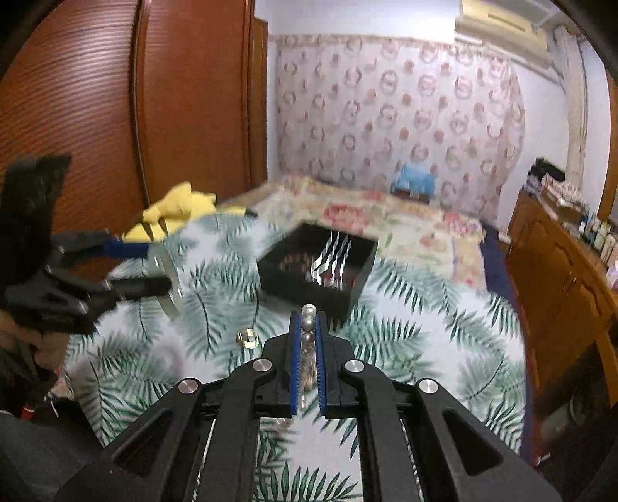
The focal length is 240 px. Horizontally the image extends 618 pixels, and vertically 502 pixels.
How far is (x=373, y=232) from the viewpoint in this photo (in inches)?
41.98

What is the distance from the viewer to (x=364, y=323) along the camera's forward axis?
0.29 m

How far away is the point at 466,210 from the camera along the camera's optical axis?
1.71 m

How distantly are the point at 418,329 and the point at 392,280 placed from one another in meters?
0.10

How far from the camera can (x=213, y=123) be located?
1.04 metres

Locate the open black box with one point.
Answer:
(359, 270)

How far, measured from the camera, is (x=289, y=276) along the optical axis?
0.28 m

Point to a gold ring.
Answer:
(247, 338)

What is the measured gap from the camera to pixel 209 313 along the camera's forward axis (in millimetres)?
299

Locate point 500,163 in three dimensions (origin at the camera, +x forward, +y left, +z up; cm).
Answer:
(135.9, -159.1, 80.2)

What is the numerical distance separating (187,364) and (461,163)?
216.7 cm

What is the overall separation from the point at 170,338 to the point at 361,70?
223.8 centimetres

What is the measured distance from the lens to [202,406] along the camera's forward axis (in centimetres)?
6.3

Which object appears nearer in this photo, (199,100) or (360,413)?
(360,413)

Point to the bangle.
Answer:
(172, 285)

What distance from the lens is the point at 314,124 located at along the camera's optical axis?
1.99m

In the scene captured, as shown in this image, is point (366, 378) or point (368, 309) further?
point (368, 309)

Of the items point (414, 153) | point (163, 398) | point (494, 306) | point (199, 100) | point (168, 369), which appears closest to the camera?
point (163, 398)

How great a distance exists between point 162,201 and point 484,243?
1489 millimetres

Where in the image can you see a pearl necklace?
(309,310)

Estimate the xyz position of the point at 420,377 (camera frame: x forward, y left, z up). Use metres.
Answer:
(0.221, -0.125, -0.130)
